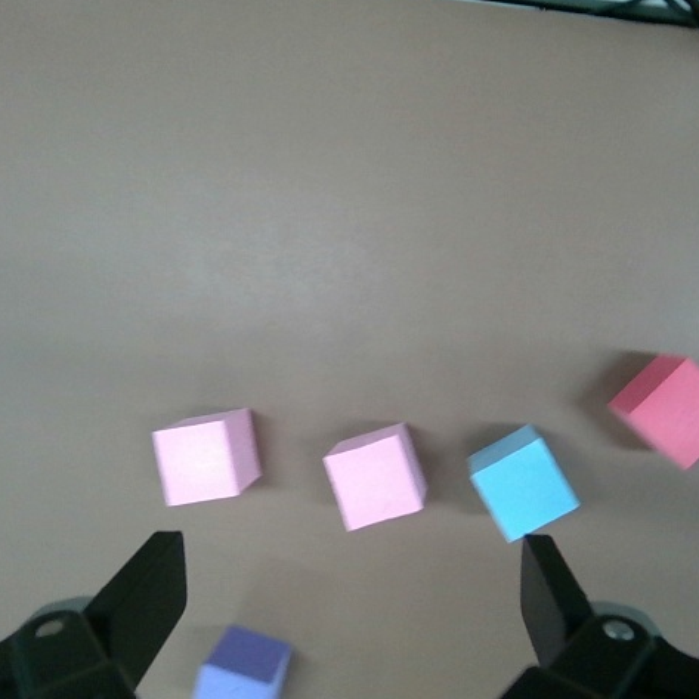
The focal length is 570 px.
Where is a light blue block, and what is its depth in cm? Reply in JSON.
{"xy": [523, 483], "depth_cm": 43.2}
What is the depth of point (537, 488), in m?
0.432
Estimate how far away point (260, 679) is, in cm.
47.4
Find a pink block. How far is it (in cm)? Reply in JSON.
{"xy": [207, 455], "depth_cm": 46.0}
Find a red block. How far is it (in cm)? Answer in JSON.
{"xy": [679, 410], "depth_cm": 41.9}
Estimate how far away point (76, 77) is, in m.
0.513
